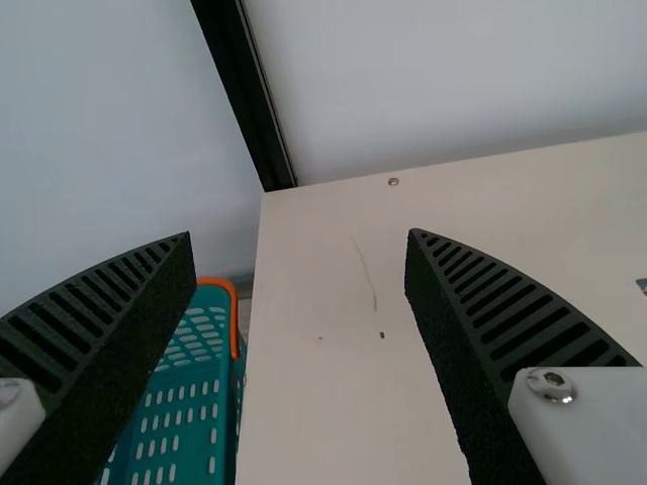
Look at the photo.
(1) Is it pixel (186,158) or pixel (360,245) that's farther from the camera?
Solution: pixel (186,158)
(2) Does the camera see pixel (98,165) at a greater distance than pixel (515,282)? True or false?
Solution: true
(3) how far is pixel (515,282) from pixel (186,158) in real life
[millimetres]
Solution: about 504 millimeters
(4) Let me know whether pixel (350,19) is farther from the camera than 300 millimeters. True or false?
Solution: true
